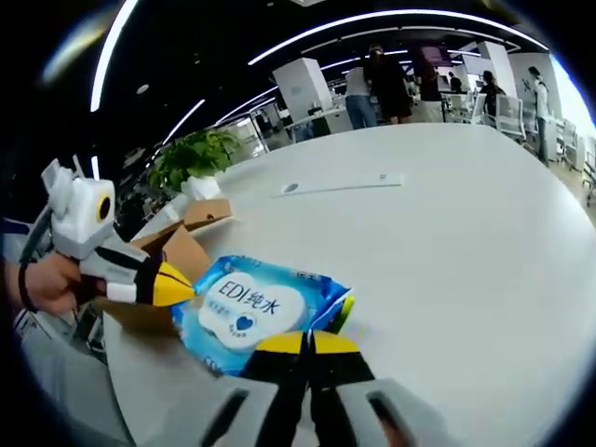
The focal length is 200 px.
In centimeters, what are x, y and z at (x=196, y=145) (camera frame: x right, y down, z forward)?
(-37.4, -32.2, 54.3)

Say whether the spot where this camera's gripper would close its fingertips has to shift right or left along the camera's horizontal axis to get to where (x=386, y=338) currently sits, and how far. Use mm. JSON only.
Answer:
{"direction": "right", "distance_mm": 54}

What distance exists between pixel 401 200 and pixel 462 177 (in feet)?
0.466

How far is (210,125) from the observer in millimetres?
4945

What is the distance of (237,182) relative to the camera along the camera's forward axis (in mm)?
748

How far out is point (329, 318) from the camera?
121 mm

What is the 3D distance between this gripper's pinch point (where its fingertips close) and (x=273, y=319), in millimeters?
36

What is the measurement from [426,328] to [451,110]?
3.468 meters

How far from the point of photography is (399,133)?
0.560m

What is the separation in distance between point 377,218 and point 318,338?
0.661 ft

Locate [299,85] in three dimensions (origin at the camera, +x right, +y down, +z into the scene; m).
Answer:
(-0.182, -4.317, 4.244)

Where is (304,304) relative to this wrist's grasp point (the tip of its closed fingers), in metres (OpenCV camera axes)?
(-0.013, -0.008, 0.011)

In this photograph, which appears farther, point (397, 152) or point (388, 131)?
point (388, 131)

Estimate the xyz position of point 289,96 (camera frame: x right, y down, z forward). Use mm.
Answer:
(-484, -4135, 4559)

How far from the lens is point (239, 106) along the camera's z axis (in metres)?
4.995

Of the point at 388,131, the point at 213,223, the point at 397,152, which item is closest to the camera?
the point at 397,152

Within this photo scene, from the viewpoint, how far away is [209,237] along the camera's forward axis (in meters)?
0.419

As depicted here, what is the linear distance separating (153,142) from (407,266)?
692.8cm

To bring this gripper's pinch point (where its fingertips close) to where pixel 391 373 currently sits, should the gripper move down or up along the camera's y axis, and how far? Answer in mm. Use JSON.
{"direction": "down", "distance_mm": 45}

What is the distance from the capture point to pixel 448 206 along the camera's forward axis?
218 millimetres

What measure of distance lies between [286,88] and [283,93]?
0.174 meters

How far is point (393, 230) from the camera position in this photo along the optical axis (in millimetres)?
228

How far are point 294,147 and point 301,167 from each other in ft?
1.393

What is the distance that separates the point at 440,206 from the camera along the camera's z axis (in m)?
0.225

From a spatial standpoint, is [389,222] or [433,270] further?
[389,222]

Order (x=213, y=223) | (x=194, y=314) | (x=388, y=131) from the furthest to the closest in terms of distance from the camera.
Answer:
(x=388, y=131) → (x=213, y=223) → (x=194, y=314)

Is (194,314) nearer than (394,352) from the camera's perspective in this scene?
No
